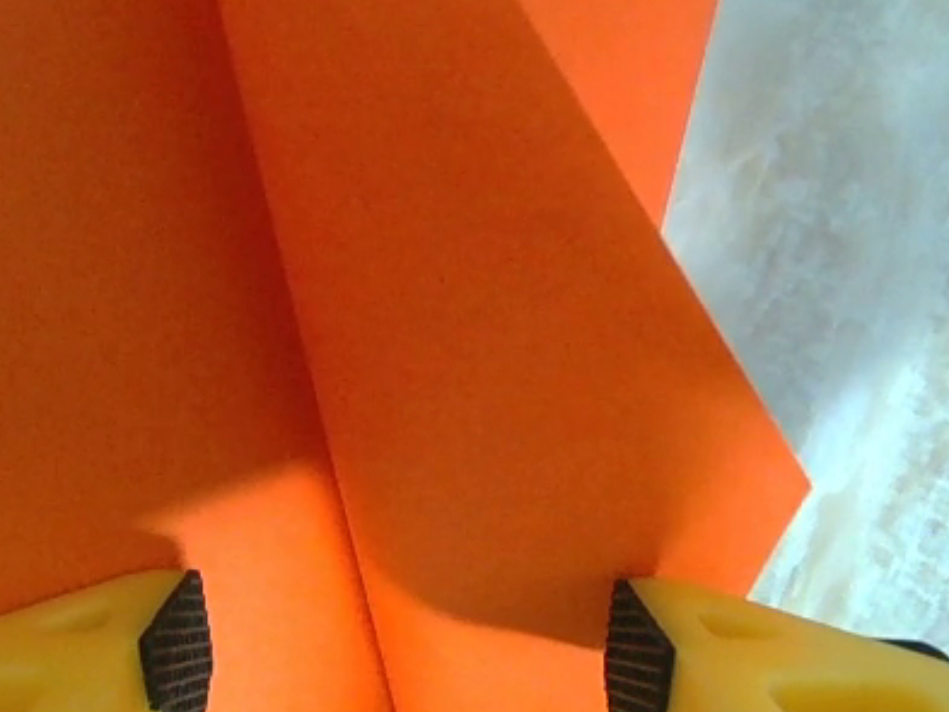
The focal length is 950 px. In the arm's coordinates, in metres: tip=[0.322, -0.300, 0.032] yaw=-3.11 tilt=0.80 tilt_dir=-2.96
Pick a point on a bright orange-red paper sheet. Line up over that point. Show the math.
Bright orange-red paper sheet: at (240, 107)
Where the gripper would land: (354, 585)
Error right in the image ≈ -0.006 m
Error up in the image ≈ 0.049 m
Image right, in the arm's axes = (cos(yaw), sin(yaw)) = (cos(-3.11), sin(-3.11)) = (-1.000, -0.032)
Image up, in the arm's axes = (-sin(yaw), cos(yaw)) = (0.032, -1.000)
Move = error right × image right + error up × image up = -0.006 × (-1.000, -0.032) + 0.049 × (0.032, -1.000) = (0.008, -0.049) m
Goal = tip + move = (0.322, -0.300) + (0.008, -0.049) = (0.330, -0.349) m
Length of the move = √(0.008² + (-0.049)²) = 0.050 m
Lined up before the move (within 0.02 m)? 0.050 ≥ 0.02, so no
